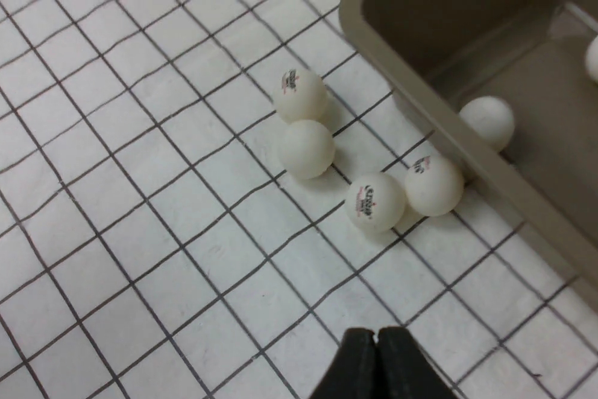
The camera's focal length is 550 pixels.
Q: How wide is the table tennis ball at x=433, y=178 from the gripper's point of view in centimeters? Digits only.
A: 3.8
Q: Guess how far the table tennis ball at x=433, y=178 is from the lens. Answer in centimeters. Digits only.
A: 35.0
